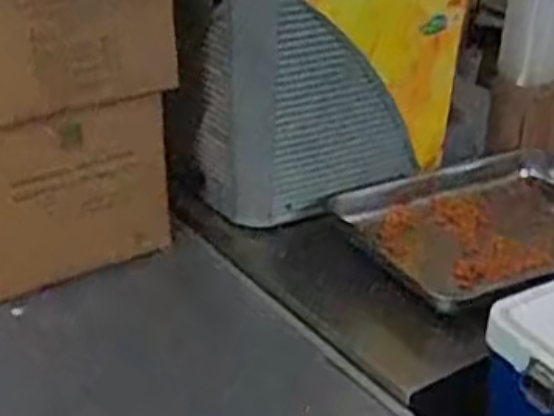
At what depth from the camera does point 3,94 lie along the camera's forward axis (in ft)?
3.43

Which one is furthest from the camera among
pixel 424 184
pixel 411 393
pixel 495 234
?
pixel 424 184

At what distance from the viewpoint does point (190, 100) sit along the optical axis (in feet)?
3.86

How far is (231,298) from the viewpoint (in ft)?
3.55

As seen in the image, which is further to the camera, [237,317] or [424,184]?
[424,184]

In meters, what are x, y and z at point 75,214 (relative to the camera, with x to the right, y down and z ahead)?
(-0.242, 0.007, 1.119)

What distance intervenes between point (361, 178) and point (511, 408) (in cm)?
47.0

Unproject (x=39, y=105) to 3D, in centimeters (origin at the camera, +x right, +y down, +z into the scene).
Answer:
(-26.8, -11.6, 104.9)

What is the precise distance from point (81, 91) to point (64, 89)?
1.9 cm

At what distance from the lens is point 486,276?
1.16 meters

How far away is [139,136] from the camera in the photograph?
1.11 m

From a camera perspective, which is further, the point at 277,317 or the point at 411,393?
the point at 277,317

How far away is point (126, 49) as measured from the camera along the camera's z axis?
3.412 feet

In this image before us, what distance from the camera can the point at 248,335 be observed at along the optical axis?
41.07 inches

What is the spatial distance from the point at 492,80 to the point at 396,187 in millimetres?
345

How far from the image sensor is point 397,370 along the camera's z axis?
1.00 metres

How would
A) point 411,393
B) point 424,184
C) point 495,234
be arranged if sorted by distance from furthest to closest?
1. point 424,184
2. point 495,234
3. point 411,393

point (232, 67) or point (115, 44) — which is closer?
point (115, 44)

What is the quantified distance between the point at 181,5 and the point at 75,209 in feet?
0.90

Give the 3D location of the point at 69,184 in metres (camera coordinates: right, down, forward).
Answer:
(-0.246, -0.028, 1.102)

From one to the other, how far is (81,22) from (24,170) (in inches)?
7.38

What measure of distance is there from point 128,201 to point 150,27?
0.729ft

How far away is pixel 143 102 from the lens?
3.565 ft
